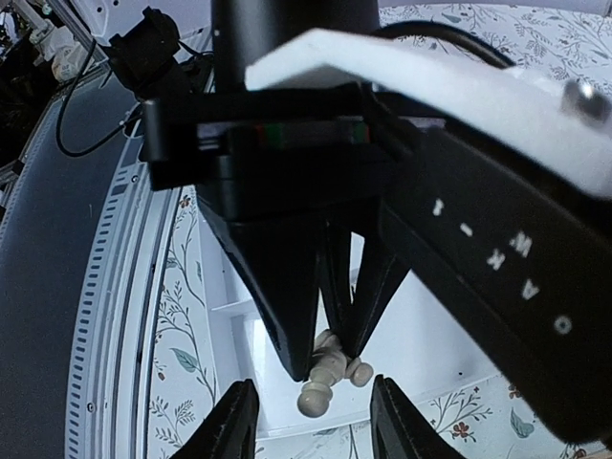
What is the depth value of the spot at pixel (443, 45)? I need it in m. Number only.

0.339

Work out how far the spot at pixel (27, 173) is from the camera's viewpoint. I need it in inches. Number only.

19.7

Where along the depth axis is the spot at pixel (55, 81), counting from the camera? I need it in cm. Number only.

68.9

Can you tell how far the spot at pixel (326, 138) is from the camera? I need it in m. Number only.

0.075

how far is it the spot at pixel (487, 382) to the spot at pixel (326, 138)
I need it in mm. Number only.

220

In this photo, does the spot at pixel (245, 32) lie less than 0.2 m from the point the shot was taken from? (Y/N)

Y.

